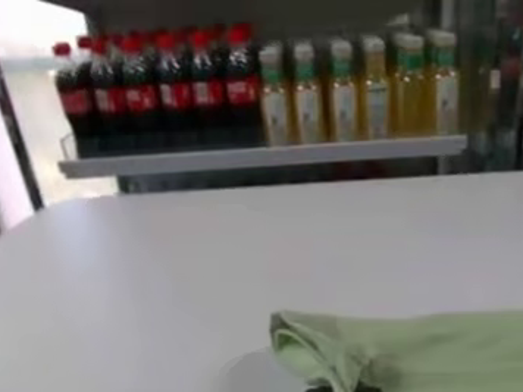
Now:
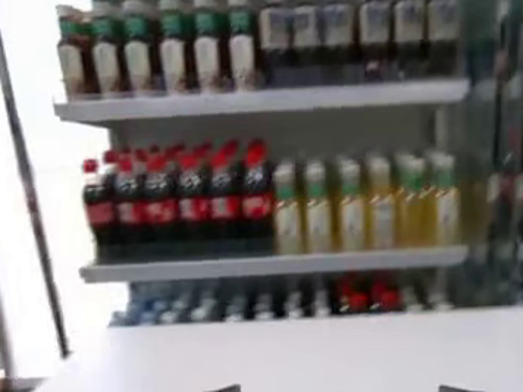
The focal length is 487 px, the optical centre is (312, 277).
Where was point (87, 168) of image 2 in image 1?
[59, 51]
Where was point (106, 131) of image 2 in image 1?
[82, 15]
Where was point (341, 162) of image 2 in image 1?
[332, 40]
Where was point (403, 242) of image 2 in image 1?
[399, 131]
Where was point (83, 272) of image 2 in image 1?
[62, 166]
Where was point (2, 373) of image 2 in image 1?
hidden
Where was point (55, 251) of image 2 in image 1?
[44, 156]
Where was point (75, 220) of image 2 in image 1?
[62, 122]
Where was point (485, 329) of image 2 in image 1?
[467, 191]
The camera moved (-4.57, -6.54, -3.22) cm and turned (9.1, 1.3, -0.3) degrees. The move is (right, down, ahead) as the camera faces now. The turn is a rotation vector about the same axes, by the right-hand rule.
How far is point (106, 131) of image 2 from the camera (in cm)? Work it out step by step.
Same point in image 1: (82, 15)
Lens distortion: small
Corrected for the turn = (82, 15) rotated by (-9.1, -1.3, 0.3) degrees = (86, 104)
Shift in y = 104 − 131 = -27 px
Pixels from centre = 104 − 277 = -173 px
Depth = (focal length × move down − pixels from centre × move ahead) ÷ shift = (487 × (-6.54) − (-173) × (-3.22)) ÷ (-27) = (-3184.98 − 557.06) ÷ (-27) = -3742.04 ÷ (-27) = 138.6 cm
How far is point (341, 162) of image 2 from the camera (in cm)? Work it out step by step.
Same point in image 1: (332, 40)
Lens distortion: small
Corrected for the turn = (332, 40) rotated by (-9.1, -1.3, 0.3) degrees = (321, 130)
Shift in y = 130 − 162 = -32 px
Pixels from centre = 130 − 277 = -147 px
Depth = (focal length × move down − pixels from centre × move ahead) ÷ shift = (487 × (-6.54) − (-147) × (-3.22)) ÷ (-32) = (-3184.98 − 473.34) ÷ (-32) = -3658.32 ÷ (-32) = 114.3 cm
